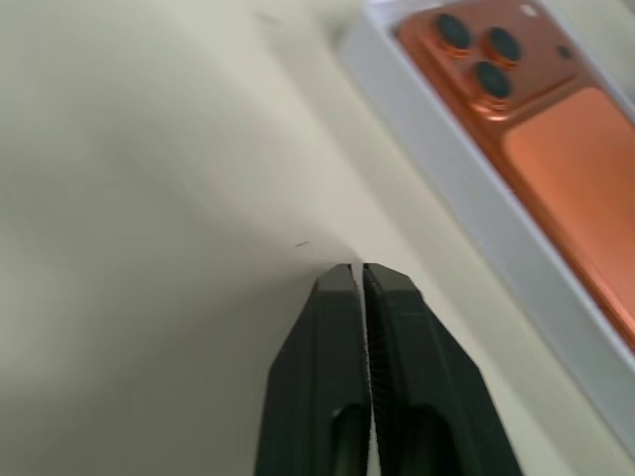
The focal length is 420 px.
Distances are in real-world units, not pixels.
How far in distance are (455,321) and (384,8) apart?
93mm

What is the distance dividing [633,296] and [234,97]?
4.69 inches

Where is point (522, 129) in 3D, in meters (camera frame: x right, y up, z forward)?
(0.059, 0.032, 0.118)

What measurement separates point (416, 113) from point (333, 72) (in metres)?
0.030

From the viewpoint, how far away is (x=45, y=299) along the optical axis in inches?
3.18

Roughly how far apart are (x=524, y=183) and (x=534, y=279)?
2.7 centimetres

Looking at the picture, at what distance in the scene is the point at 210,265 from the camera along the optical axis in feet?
0.310

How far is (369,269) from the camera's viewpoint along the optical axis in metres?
0.089

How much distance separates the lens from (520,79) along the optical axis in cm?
12.8

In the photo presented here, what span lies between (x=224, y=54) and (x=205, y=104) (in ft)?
0.065

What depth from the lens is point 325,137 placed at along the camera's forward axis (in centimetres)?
12.0

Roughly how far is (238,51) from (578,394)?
0.458 feet

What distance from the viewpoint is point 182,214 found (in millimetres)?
97

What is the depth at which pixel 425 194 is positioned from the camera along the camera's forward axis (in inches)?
4.94

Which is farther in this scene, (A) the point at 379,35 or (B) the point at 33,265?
(A) the point at 379,35

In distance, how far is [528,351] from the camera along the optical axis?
0.380ft

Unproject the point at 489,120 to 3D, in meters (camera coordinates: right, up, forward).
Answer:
(0.048, 0.033, 0.115)

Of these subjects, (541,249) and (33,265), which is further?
(541,249)

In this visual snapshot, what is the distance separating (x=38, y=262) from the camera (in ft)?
0.271

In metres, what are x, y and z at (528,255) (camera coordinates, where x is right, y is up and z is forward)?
(0.058, -0.005, 0.113)

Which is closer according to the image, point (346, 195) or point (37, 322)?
point (37, 322)
